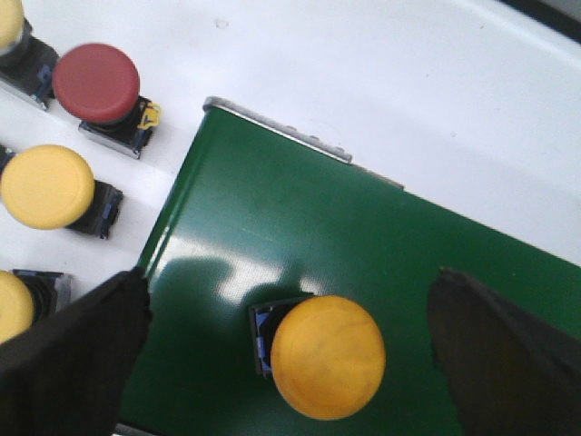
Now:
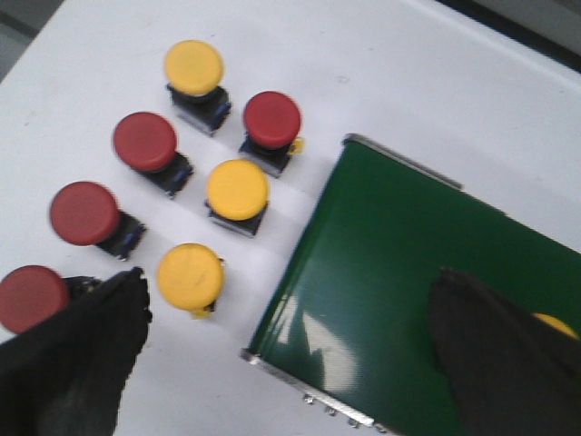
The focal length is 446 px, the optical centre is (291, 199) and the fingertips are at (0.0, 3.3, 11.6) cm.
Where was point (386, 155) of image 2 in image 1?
[255, 123]
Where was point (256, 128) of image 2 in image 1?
[74, 98]
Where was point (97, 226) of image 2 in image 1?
out of view
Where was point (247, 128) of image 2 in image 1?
[58, 99]
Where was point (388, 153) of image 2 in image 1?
[256, 121]
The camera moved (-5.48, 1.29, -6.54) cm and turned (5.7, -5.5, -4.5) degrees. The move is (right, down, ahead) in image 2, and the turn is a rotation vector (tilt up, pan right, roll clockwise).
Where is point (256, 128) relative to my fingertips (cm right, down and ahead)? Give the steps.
Same point in image 1: (74, 98)
Lens distortion: small
Corrected for the turn = (74, 98) rotated by (-5.7, 5.5, 4.5) degrees = (134, 133)
Parallax in x = 134 - 256 = -122 px
Pixels from centre = 134 - 291 = -157 px
Depth = (focal length × move right - pixels from centre × move ahead) / parallax = (446 × (-5.48) - (-157) × (-6.54)) / (-122) = (-2444.08 - 1026.78) / (-122) = -3470.86 / (-122) = 28.4 cm
Right of the camera = (x - centre x) × depth / focal length = (256 - 291) × 28.4 / 446 = -2.2 cm
Down from the camera = (y - centre y) × depth / focal length = (128 - 199) × 28.4 / 446 = -4.5 cm
From the fingertips = (right, down, depth) - fingertips = (-2.2, -4.5, 28.4) - (0.0, 3.3, 11.6) = (-2.2, -7.8, 16.8) cm
If I closed now, would that point be between the fingertips? no
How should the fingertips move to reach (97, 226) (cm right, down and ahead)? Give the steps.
Same point in image 1: out of view, so can't triangulate
Estimated depth ≈ 25.7 cm
Right of the camera = (x - centre x) × depth / focal length = (97 - 291) × 25.7 / 446 = -11.2 cm
Down from the camera = (y - centre y) × depth / focal length = (226 - 199) × 25.7 / 446 = 1.6 cm
From the fingertips = (right, down, depth) - fingertips = (-11.2, 1.6, 25.7) - (0.0, 3.3, 11.6) = (-11.2, -1.7, 14.1) cm
If I closed now, would that point be between the fingertips? no
